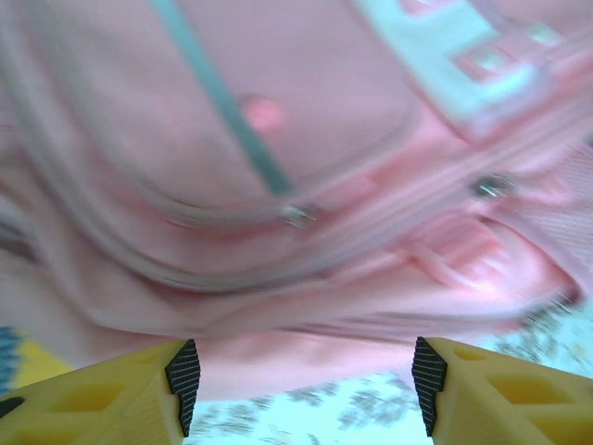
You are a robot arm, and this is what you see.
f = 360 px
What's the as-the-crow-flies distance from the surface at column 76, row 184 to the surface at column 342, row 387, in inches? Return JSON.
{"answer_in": 7.4}
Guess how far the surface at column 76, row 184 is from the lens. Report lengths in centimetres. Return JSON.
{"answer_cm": 15.1}
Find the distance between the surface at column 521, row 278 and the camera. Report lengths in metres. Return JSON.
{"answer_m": 0.157}
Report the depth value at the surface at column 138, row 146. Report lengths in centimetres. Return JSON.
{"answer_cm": 15.4}
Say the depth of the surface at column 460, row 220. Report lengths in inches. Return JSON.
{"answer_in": 6.5}
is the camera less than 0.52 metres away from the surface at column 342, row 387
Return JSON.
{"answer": true}
